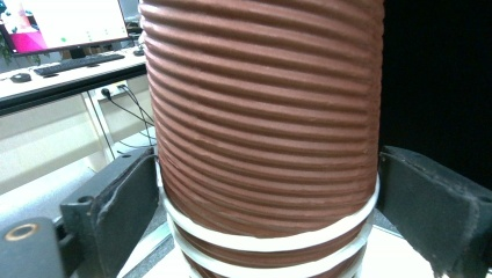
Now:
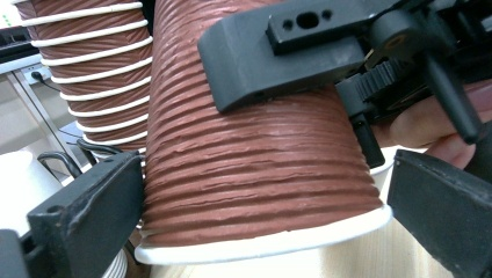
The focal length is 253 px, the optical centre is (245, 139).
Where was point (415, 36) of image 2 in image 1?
moved
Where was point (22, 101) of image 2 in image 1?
[89, 115]
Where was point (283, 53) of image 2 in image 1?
moved
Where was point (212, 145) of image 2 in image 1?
moved
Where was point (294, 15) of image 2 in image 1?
out of view
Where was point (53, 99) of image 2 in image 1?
[115, 114]
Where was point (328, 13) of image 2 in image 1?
out of view
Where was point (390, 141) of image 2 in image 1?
out of view
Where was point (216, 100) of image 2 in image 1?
moved
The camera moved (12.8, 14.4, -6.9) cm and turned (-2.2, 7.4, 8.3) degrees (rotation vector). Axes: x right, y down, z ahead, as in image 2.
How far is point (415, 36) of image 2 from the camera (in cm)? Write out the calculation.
In image 1: it moved, so can't triangulate
Depth by eye ~ 5.7 cm
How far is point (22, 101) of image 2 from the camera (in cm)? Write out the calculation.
In image 1: (89, 115)
Lens distortion: small
Corrected for the turn = (89, 115) rotated by (2.2, -7.4, -8.3) degrees = (36, 130)
Disparity in y = 130 - 101 = 29 px
Pixels from centre = 130 - 139 = -9 px
Depth = (focal length * move down - pixels from centre * move ahead) / disparity = (253 * 14.4 - (-9) * (-6.9)) / 29 = (3643.2 - 62.1) / 29 = 3581.1 / 29 = 123.5 cm
